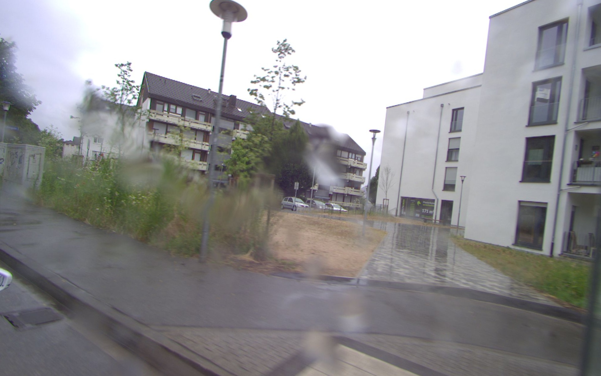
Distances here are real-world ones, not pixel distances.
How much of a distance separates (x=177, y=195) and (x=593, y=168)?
18.2 metres

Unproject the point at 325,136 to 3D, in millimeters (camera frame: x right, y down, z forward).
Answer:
(4599, -11170, 59899)

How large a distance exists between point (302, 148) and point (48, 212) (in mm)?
38044

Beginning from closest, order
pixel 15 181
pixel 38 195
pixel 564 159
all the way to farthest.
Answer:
pixel 38 195, pixel 15 181, pixel 564 159

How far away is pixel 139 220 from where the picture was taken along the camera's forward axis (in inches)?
265

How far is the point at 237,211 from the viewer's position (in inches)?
257

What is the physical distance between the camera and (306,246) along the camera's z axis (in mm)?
8912

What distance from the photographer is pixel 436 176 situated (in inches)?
1295

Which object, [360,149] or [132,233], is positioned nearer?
[132,233]

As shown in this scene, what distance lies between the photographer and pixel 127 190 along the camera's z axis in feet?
23.4

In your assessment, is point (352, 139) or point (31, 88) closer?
point (31, 88)

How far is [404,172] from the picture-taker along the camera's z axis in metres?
36.7

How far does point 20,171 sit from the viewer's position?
32.3 ft

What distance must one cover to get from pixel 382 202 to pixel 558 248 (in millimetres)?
24323

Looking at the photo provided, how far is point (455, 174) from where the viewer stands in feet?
103

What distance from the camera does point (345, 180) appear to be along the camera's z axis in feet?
201

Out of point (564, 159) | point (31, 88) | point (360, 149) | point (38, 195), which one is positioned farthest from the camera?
point (360, 149)

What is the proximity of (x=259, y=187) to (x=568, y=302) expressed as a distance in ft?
23.7

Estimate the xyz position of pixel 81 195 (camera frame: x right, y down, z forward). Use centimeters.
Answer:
(-592, -3, 829)

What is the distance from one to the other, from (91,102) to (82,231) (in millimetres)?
15734

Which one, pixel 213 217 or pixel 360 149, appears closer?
pixel 213 217

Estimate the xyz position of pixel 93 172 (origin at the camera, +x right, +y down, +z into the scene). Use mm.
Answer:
(-6271, -683, 9276)

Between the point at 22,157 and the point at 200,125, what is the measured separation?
115 feet
